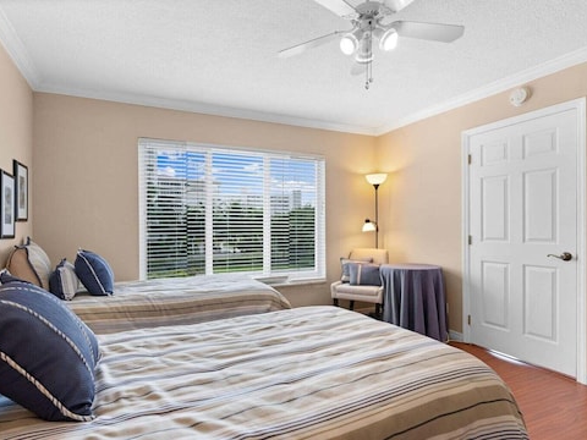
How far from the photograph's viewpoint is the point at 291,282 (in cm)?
452

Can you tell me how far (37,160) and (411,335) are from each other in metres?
3.54

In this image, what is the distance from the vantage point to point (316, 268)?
4766mm

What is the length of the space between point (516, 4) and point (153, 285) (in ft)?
10.9

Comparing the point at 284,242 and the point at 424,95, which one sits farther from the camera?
the point at 284,242

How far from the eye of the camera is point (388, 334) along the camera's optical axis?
1676mm

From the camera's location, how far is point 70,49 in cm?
259

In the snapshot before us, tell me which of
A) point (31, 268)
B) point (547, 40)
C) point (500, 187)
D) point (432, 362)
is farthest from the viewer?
point (500, 187)

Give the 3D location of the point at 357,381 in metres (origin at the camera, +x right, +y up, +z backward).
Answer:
(0.21, -0.54, -1.20)

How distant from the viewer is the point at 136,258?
11.9 feet

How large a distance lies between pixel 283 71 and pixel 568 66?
2.32 metres

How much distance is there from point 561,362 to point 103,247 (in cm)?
427

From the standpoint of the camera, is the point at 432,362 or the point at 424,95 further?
the point at 424,95

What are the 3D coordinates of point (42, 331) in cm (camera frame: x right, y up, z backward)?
(-70, -31, -92)

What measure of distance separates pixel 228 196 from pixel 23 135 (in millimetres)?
2084

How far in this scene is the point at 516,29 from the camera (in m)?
2.59

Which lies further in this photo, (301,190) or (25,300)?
(301,190)

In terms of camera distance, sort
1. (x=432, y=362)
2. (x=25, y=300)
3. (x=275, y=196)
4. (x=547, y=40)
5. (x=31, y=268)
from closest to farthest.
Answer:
(x=25, y=300)
(x=432, y=362)
(x=31, y=268)
(x=547, y=40)
(x=275, y=196)

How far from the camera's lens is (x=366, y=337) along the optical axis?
1.64m

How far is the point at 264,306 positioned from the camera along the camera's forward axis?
2847 mm

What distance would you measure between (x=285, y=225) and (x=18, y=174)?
9.48 feet

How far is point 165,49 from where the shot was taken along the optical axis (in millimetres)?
2652

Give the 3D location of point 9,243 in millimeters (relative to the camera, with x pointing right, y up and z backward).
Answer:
(-2191, -184, -2538)
